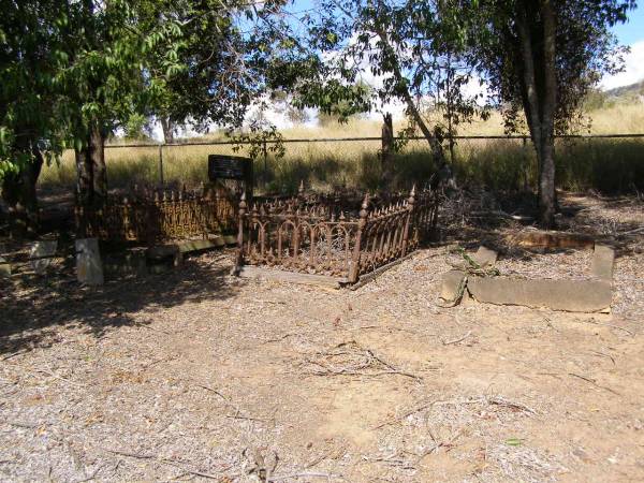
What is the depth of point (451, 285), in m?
6.641
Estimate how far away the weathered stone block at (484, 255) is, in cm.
768.0
